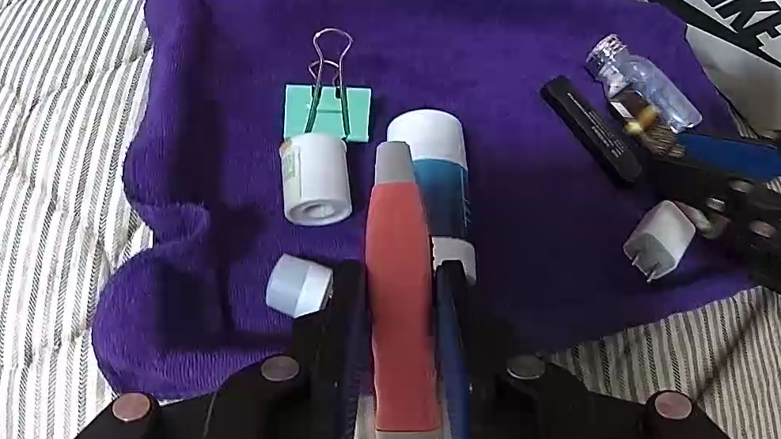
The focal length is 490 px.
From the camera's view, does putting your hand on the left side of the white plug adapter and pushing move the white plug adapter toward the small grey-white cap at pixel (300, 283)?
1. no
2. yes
1. no
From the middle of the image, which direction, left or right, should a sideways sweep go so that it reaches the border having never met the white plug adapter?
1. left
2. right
1. left
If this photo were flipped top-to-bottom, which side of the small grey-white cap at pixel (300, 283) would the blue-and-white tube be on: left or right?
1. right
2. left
1. right
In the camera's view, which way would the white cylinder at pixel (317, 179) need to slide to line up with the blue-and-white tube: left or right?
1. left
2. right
2. right
